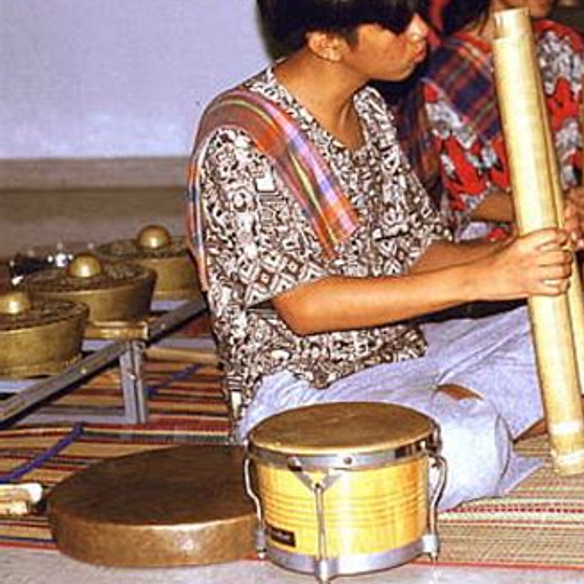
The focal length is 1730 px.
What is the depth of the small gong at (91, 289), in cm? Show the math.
Edges: (24, 279), (150, 313)
Physical size ≈ 26.2 cm
Size in pixels = √((150 − 24)² + (313 − 279)²) = 131 px
Distance from the camera = focal length × physical size ÷ size in pixels = 1730 × 26.2 ÷ 131 = 346.0 cm
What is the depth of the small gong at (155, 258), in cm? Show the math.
Edges: (97, 248), (199, 291)
Physical size ≈ 24.2 cm
Size in pixels = √((199 − 97)² + (291 − 248)²) = 111 px
Distance from the camera = focal length × physical size ÷ size in pixels = 1730 × 24.2 ÷ 111 = 377.2 cm
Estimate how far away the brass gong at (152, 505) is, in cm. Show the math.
Edges: (50, 528), (251, 500)
Physical size ≈ 29.6 cm
Size in pixels = √((251 − 50)² + (528 − 500)²) = 203 px
Distance from the camera = focal length × physical size ÷ size in pixels = 1730 × 29.6 ÷ 203 = 252.3 cm
